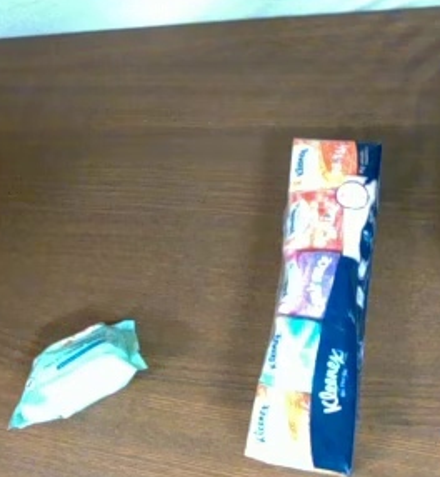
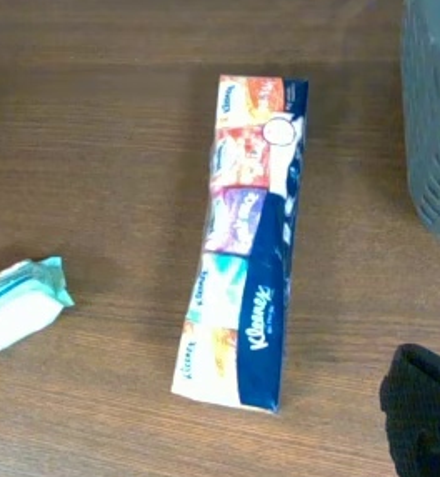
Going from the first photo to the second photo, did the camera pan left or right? Right
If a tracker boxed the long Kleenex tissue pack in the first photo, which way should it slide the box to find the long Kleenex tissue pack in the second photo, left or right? Left
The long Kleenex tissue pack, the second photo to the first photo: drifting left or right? Right
